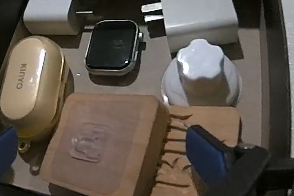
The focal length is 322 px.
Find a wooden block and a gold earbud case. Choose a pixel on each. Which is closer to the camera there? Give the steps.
Wooden block: pixel (101, 139), depth ≈ 18.2 cm
Gold earbud case: pixel (33, 87), depth ≈ 21.0 cm
Depths: 18.2 < 21.0
Closer to the camera: wooden block
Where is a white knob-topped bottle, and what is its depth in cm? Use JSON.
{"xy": [201, 74], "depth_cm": 18.3}
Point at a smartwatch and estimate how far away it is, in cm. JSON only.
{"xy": [113, 46], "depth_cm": 24.1}
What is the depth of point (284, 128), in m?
0.135
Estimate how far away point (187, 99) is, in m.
0.200
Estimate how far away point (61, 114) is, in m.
0.207
